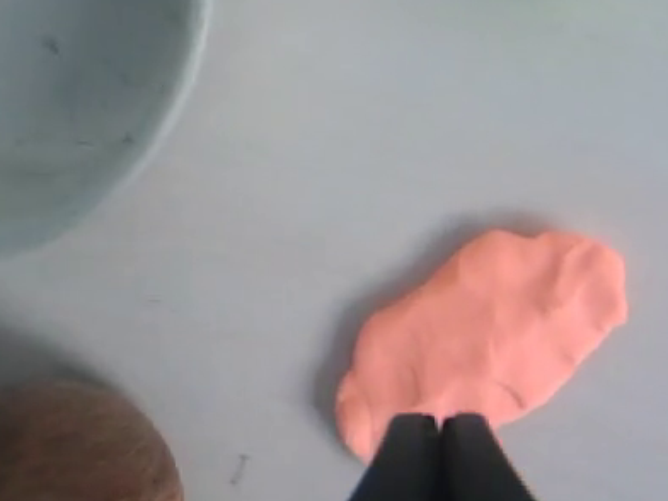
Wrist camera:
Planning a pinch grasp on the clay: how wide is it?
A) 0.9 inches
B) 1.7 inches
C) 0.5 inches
B

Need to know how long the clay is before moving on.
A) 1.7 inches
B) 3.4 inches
B

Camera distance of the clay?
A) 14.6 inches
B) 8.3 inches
B

